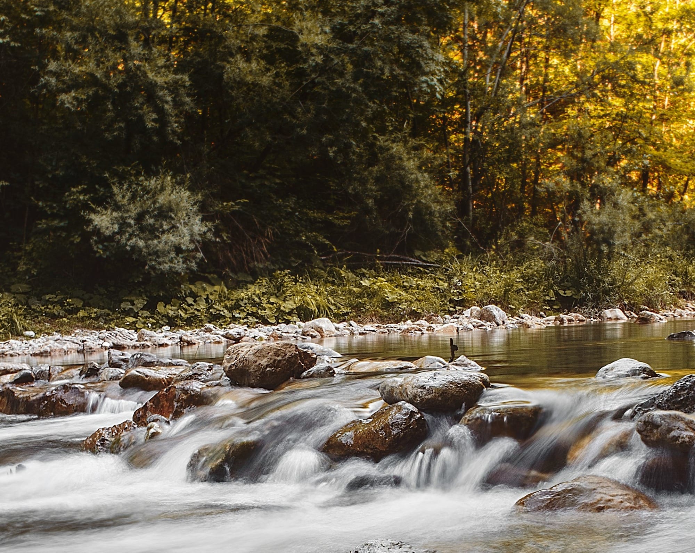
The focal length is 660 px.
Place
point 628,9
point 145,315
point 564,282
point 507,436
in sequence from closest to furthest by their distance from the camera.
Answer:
point 507,436 → point 145,315 → point 564,282 → point 628,9

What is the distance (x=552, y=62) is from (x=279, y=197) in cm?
1051

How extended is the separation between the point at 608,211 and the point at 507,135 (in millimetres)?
3377

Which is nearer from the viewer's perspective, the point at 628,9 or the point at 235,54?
the point at 235,54

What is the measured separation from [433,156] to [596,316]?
565 cm

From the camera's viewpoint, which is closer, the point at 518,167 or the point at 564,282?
the point at 564,282

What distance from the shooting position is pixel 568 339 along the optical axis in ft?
27.9

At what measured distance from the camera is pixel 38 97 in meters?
14.4

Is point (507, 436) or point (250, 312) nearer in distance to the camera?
point (507, 436)

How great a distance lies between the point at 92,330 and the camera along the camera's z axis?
12.4 meters

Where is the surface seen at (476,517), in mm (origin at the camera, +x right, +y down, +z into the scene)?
(560, 1048, 2852)

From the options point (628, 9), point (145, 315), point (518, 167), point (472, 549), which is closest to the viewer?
point (472, 549)

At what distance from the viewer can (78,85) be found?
12547 mm

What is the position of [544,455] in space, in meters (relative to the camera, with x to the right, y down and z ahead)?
(0.98, 0.89, 3.28)

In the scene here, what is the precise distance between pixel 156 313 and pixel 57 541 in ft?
33.9

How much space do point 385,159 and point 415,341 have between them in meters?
6.99

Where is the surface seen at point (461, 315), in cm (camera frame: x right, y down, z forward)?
(236, 80, 1359)

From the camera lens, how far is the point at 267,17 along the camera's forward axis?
1542 cm

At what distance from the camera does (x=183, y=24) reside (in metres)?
14.4

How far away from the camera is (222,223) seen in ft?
49.3

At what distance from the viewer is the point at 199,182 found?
14578 millimetres

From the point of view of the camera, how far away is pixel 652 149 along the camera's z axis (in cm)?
2011

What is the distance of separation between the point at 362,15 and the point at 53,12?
6.60 m
